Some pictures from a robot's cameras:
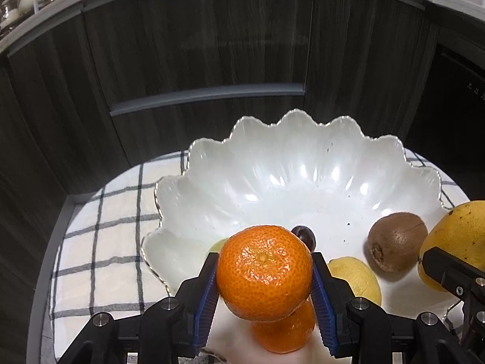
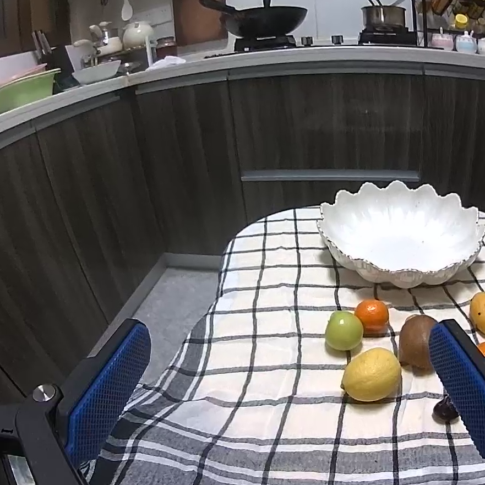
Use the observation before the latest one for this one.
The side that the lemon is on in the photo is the right.
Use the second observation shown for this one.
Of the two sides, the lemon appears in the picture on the right.
